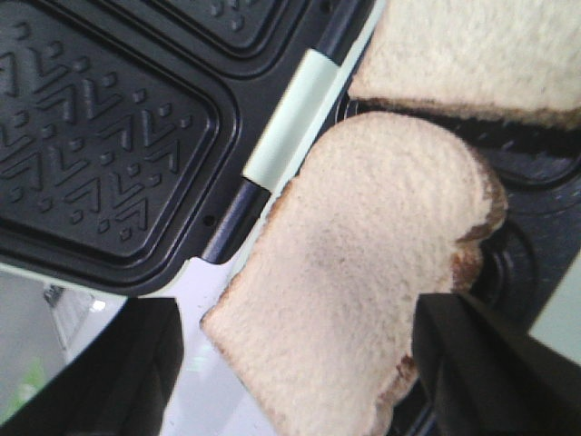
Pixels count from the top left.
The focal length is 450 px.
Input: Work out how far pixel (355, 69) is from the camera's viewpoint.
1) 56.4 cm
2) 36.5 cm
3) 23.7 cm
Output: 3
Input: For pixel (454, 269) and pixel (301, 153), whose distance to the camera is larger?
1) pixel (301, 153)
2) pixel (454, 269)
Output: 1
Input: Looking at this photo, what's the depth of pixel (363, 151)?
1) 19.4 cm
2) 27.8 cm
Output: 1
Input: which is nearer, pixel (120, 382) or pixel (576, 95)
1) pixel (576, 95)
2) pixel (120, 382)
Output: 2
